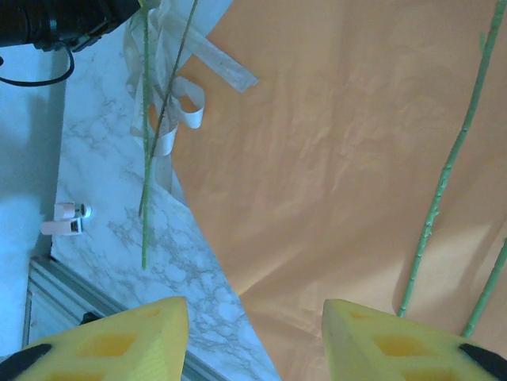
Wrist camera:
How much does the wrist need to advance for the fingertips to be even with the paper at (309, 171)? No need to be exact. Approximately 9 in.
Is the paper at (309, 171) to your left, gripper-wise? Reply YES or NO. NO.
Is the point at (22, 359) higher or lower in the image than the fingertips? Lower.
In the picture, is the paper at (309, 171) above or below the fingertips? Above.
